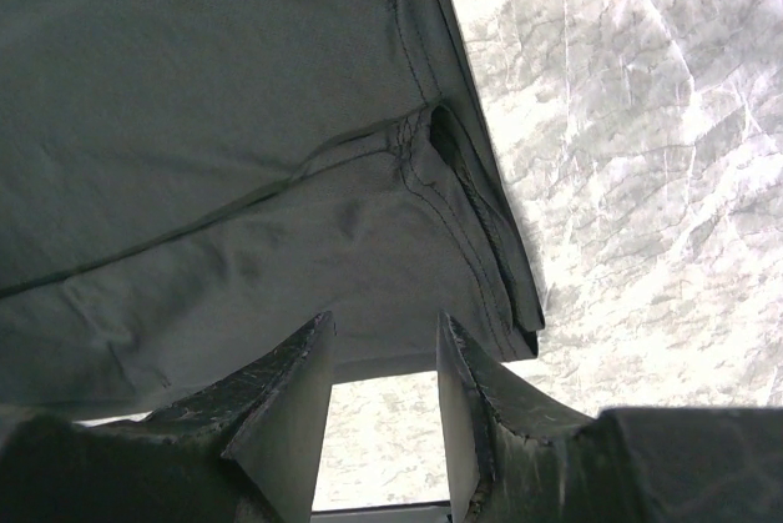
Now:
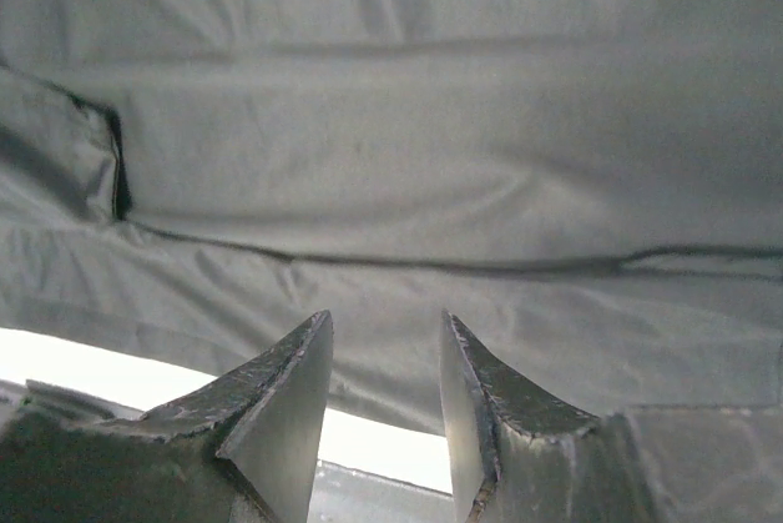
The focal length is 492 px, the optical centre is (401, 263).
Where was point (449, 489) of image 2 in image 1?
[340, 507]
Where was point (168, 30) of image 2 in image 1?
out of view
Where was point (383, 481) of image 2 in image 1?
hidden
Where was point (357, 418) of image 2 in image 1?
hidden
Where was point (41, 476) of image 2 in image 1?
on the gripper
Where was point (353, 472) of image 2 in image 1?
hidden
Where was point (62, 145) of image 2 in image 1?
out of view
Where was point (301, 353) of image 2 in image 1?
on the gripper
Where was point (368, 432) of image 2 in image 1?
hidden
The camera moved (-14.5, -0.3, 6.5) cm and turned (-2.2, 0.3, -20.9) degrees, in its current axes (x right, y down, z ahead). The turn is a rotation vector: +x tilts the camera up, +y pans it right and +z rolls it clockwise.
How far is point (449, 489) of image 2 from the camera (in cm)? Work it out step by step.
In image 1: (340, 507)
Lens distortion: small
With the camera's turn undone = (340, 507) rotated by (2.2, -0.3, 20.9) degrees = (260, 447)
Parallax in x = 260 − 449 = -189 px
Pixels from centre = 260 − 401 = -141 px
Depth = (focal length × move right − pixels from centre × move ahead) / parallax = (492 × (-14.5) − (-141) × 6.5) / (-189) = (-7134 − (-916.5)) / (-189) = -6217.5 / (-189) = 32.9 cm
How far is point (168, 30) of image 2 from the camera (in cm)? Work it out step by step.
In image 1: out of view, so can't triangulate
Depth by eye ≈ 23.9 cm
